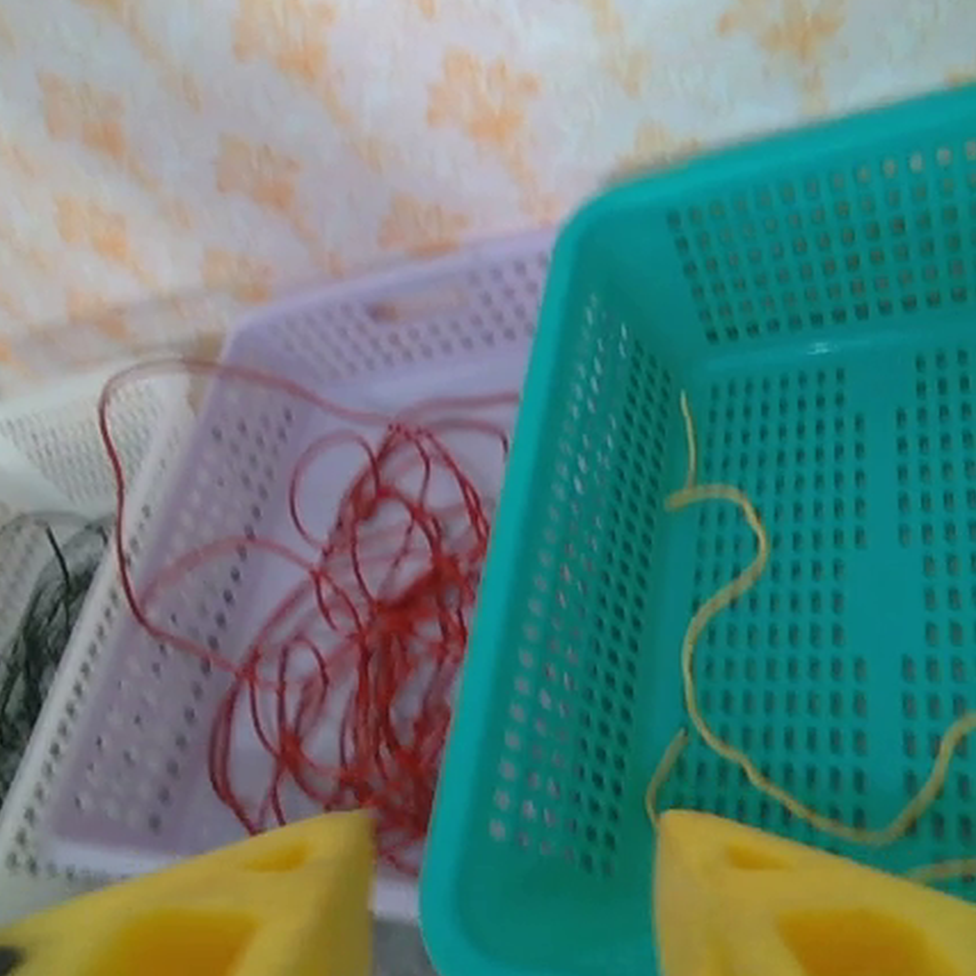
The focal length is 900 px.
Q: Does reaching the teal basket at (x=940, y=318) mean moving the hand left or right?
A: right
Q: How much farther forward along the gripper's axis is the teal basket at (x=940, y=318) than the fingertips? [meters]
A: around 0.347 meters
